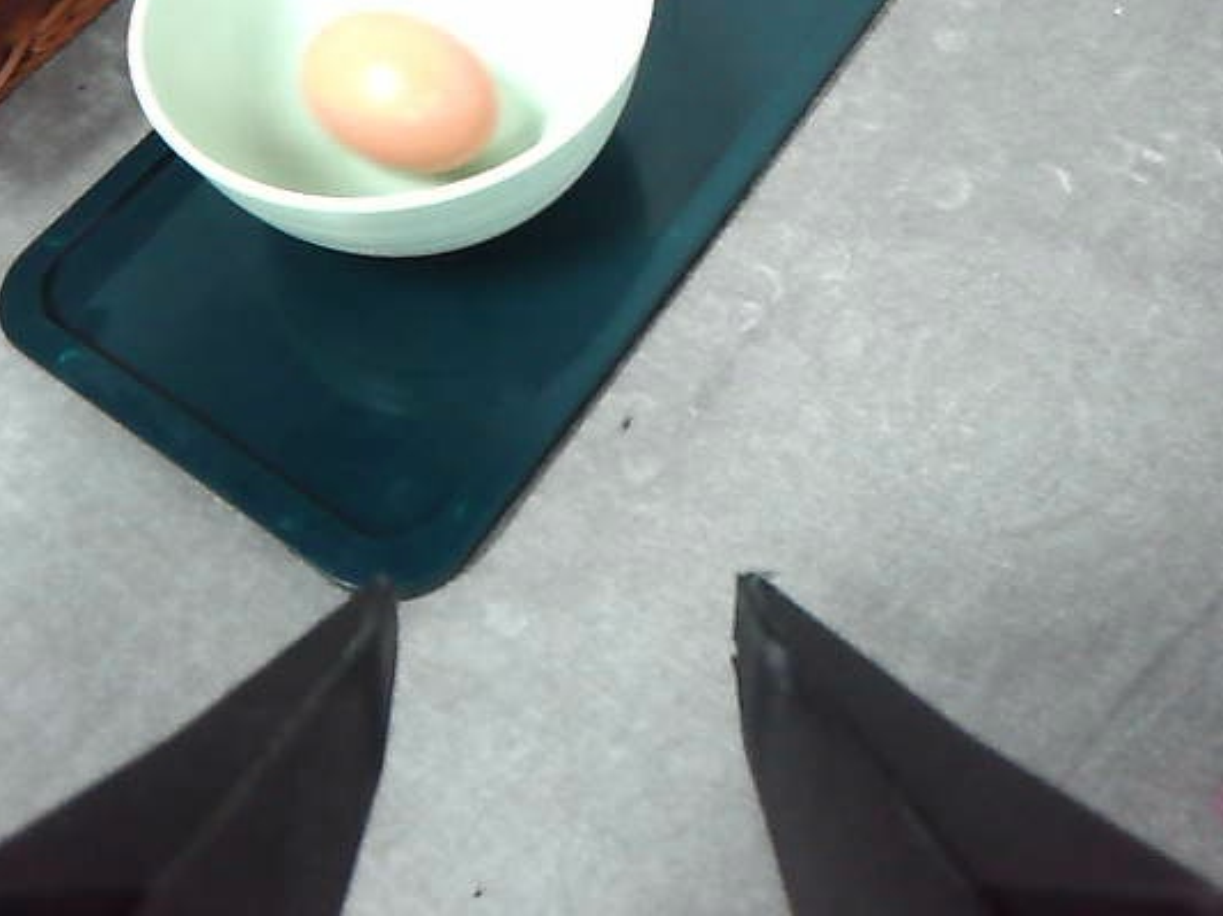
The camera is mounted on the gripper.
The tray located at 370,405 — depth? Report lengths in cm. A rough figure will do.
28

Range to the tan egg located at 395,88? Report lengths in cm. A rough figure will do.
28

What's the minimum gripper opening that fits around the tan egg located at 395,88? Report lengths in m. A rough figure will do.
0.05

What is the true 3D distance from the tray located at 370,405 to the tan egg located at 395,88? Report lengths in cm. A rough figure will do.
8

